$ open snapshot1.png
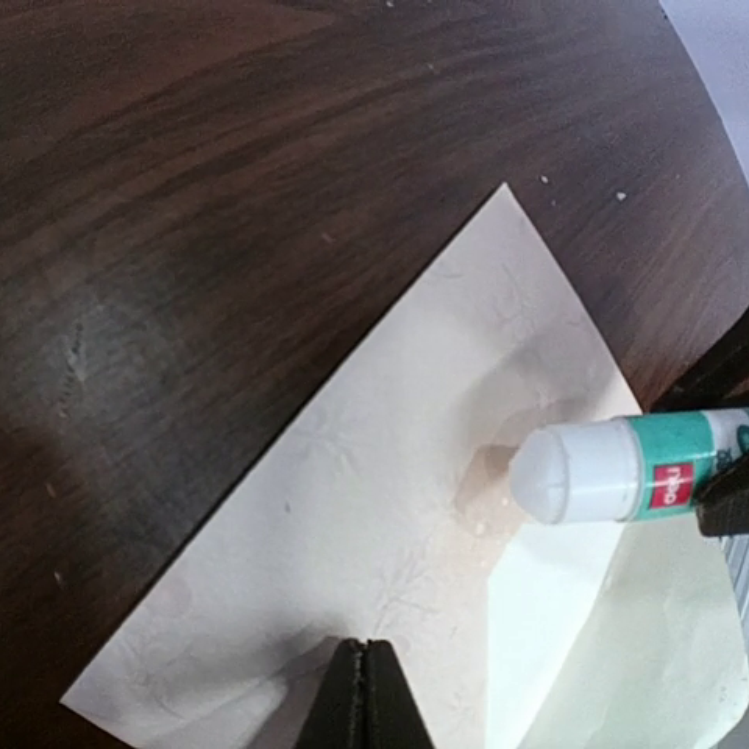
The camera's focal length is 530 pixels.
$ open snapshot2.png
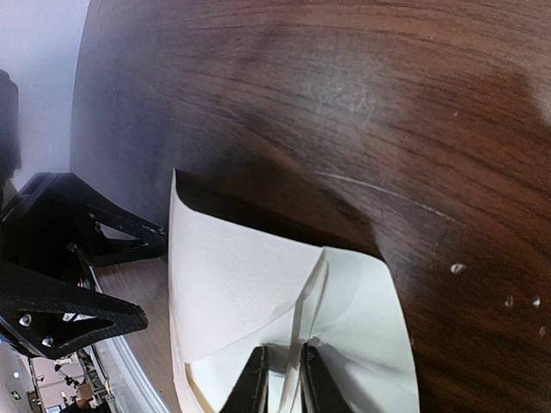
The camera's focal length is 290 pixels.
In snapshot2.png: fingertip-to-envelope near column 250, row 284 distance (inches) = 1.2
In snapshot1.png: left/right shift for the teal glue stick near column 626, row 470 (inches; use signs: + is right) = 2.0
